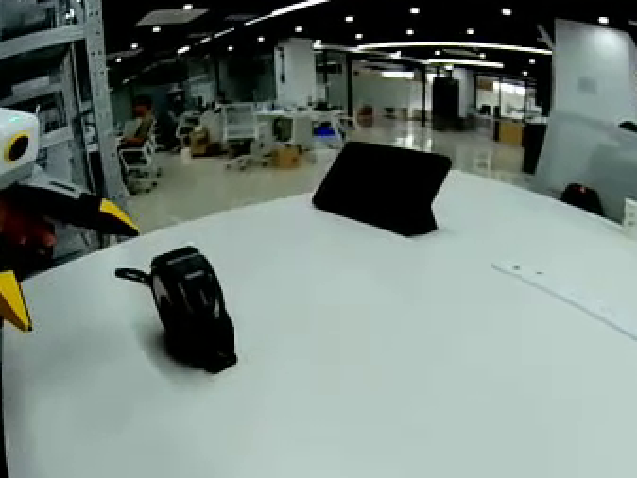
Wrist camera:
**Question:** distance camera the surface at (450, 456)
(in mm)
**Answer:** 221 mm.

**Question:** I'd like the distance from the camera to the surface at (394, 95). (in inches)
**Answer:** 219.4 in.

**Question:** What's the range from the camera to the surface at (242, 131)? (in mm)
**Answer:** 4922 mm.

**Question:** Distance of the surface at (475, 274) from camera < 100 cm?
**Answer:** Yes.

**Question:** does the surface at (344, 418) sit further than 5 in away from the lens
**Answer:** Yes.

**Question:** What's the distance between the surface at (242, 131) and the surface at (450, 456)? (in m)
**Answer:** 5.047 m.

